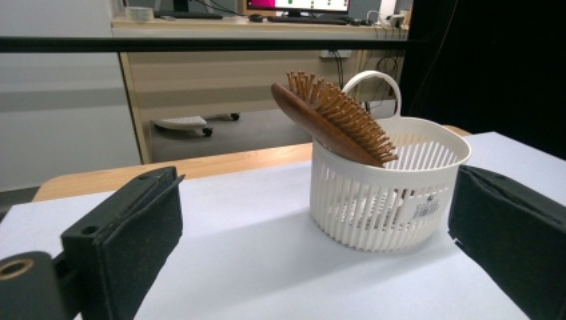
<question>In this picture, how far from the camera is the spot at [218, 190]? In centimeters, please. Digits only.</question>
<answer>37.3</answer>
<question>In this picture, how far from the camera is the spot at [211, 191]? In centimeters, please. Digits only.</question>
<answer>37.0</answer>
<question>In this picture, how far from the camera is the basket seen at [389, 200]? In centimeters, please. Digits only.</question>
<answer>25.3</answer>
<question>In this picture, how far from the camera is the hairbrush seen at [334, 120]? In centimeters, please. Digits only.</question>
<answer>22.0</answer>
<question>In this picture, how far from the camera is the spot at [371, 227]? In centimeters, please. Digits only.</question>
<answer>27.2</answer>
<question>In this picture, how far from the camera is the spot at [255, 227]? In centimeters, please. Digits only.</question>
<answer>31.5</answer>
